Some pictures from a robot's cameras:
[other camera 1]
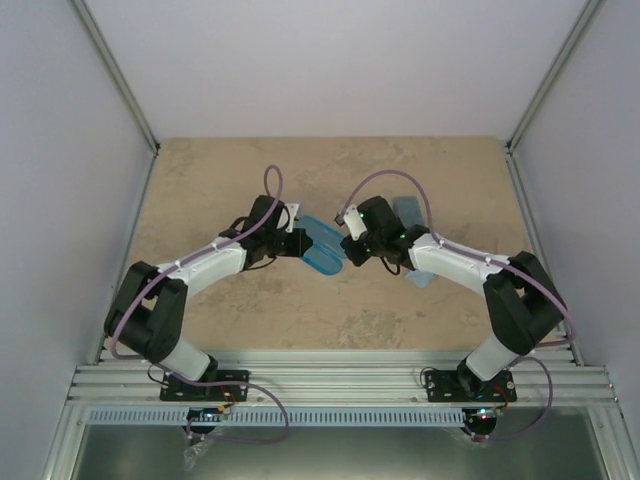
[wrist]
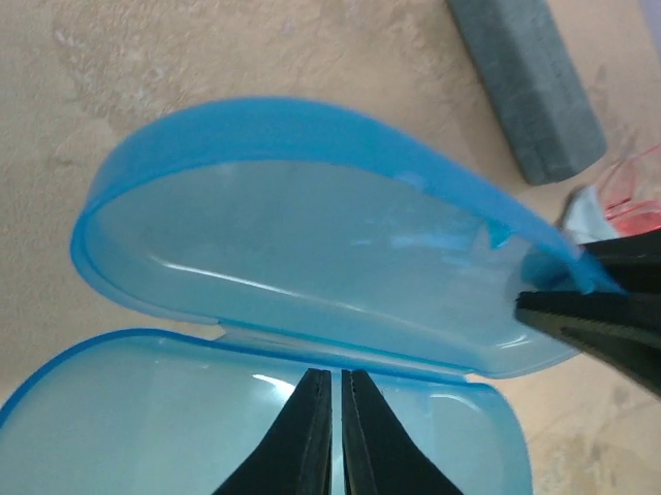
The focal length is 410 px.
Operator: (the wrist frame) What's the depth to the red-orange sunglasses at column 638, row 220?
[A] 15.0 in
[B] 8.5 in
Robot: A
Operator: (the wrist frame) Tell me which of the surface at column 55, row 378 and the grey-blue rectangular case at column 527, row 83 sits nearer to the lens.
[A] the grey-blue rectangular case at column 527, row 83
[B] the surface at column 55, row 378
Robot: B
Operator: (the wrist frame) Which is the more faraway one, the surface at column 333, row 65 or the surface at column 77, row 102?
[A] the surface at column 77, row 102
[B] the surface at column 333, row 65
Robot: B
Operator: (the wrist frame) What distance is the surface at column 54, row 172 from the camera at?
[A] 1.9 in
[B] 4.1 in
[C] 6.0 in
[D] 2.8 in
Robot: C
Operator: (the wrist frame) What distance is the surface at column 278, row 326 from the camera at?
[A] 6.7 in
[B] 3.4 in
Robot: A
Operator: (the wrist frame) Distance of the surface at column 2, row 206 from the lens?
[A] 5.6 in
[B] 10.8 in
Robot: A
